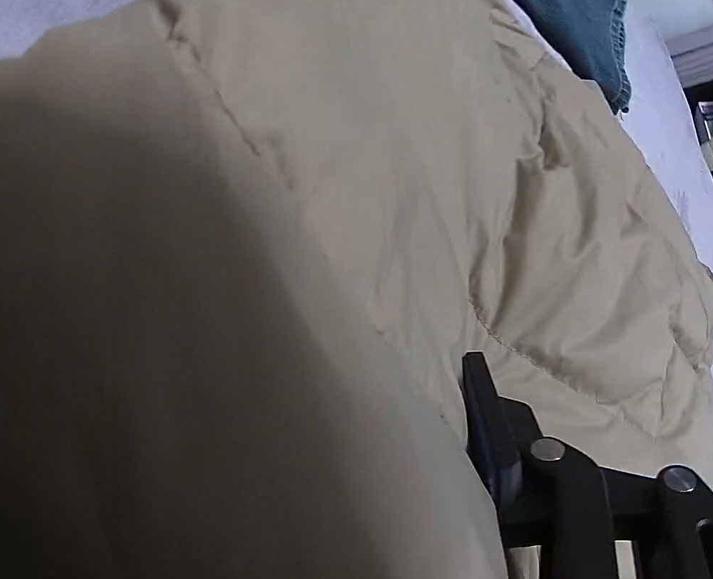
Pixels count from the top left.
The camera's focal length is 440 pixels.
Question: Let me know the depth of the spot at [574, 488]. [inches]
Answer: 2.5

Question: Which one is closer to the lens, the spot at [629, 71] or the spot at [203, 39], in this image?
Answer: spot at [203, 39]

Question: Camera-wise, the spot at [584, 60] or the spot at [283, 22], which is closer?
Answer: spot at [283, 22]

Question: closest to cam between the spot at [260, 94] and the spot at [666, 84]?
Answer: spot at [260, 94]

